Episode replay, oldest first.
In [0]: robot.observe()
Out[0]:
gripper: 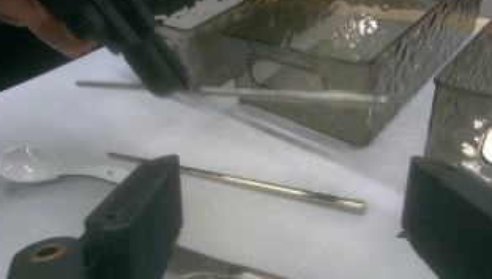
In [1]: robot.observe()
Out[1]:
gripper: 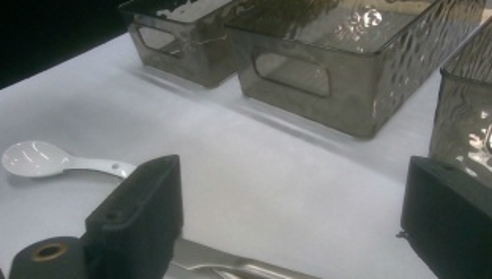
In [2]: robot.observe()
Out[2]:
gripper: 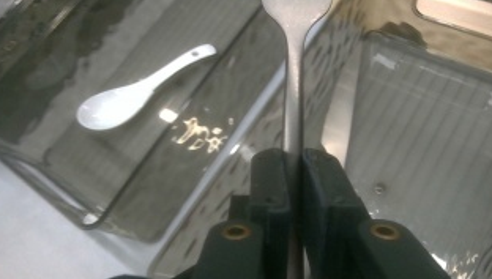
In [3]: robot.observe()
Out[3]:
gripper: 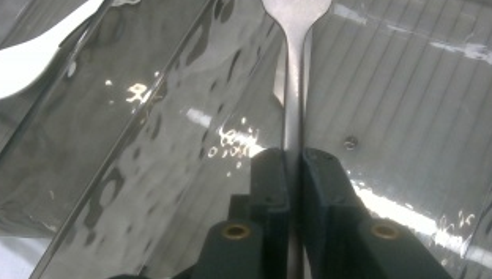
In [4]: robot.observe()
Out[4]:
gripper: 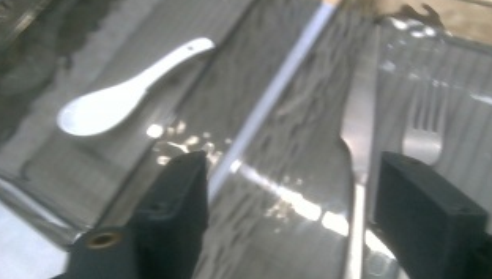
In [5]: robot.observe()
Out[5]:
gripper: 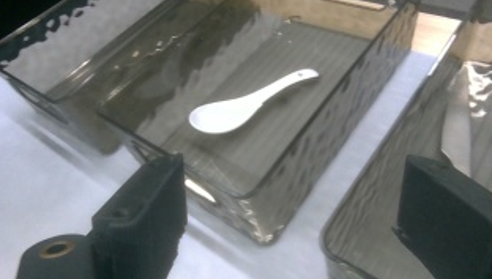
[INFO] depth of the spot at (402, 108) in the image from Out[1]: 29.9 centimeters
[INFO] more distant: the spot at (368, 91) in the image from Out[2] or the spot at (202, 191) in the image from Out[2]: the spot at (368, 91) in the image from Out[2]
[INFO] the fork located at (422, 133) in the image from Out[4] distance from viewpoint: 22.3 centimeters
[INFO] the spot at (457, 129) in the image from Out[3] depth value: 18.4 centimeters
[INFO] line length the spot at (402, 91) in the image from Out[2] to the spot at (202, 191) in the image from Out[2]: 18.1 centimeters
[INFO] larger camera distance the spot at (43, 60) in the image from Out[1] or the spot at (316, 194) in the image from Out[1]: the spot at (43, 60) in the image from Out[1]
